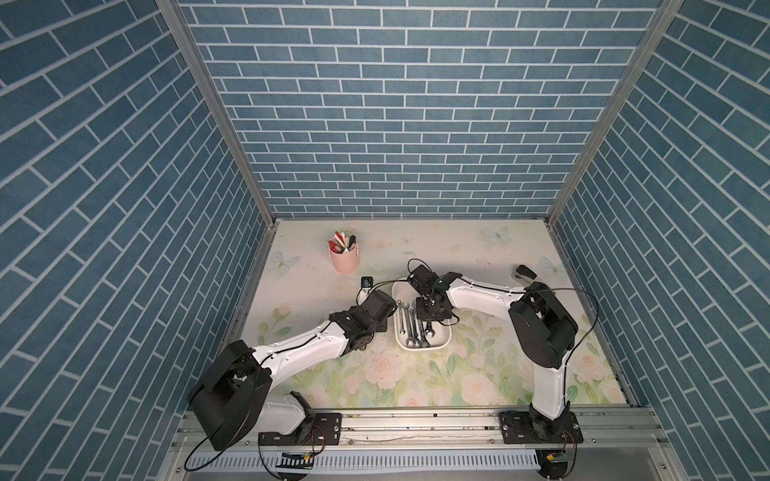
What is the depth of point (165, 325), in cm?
70.8
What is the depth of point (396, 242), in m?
1.158
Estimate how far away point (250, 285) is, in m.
1.080
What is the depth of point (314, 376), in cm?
83.7
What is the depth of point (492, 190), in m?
1.159
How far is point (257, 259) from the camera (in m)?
1.162
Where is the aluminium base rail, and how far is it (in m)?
(424, 426), 0.766 m
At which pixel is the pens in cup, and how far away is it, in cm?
(343, 242), 103.2 cm
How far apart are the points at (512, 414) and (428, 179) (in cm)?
79.3
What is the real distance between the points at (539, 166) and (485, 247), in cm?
35.1
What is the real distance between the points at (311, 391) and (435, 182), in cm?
80.7
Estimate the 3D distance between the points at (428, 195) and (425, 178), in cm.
8.8
